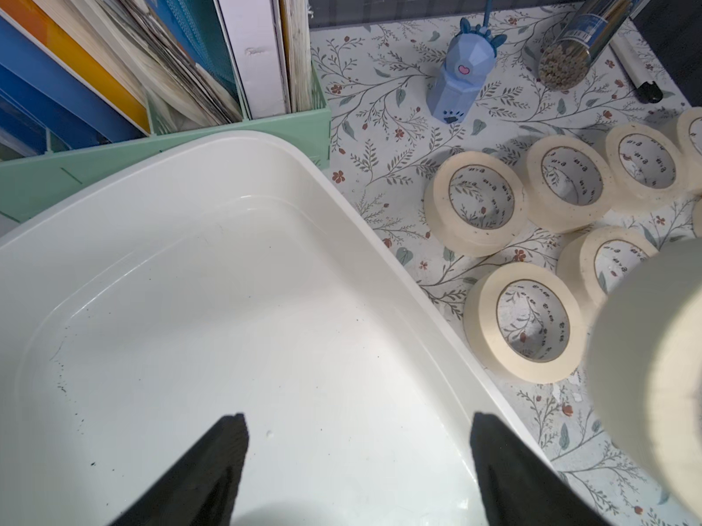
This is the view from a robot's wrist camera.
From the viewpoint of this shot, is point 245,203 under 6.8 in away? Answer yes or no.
No
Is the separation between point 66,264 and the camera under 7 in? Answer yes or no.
No
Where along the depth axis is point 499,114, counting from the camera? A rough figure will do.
About 17 in
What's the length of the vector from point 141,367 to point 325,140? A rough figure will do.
About 11 in
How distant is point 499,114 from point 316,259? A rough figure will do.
About 13 in
